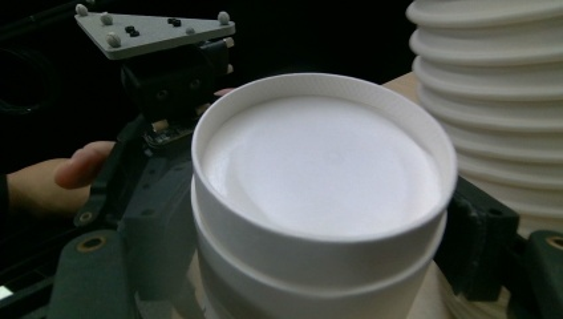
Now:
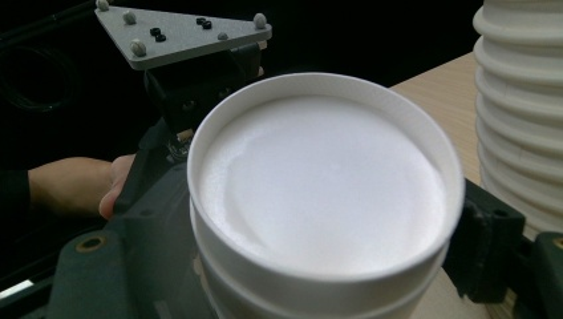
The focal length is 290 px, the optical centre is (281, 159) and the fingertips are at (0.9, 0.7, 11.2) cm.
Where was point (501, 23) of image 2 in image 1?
[432, 11]
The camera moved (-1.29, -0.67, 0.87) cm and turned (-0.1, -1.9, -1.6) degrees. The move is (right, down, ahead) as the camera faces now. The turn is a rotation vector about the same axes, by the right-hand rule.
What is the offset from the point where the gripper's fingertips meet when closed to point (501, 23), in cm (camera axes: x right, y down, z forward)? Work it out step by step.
In image 1: (432, 11)
Lens distortion: small
Corrected for the turn = (432, 11) rotated by (0.1, 1.9, 1.6) degrees = (449, 12)
Disparity in x = 449 - 501 = -52 px
Pixels from centre = 449 - 281 = 168 px
Depth = (focal length · move right - pixels from centre · move ahead) / disparity = (290 · (-1.29) - 168 · 0.87) / (-52) = (-374.1 - 146.16) / (-52) = -520.26 / (-52) = 10.0 cm
Right of the camera = (x - centre x) · depth / focal length = (501 - 281) · 10.0 / 290 = 7.6 cm
Down from the camera = (y - centre y) · depth / focal length = (23 - 159) · 10.0 / 290 = -4.7 cm
From the fingertips = (right, down, depth) - fingertips = (7.6, -4.7, 10.0) - (0.9, 0.7, 11.2) = (6.7, -5.4, -1.2) cm
Between the fingers? no
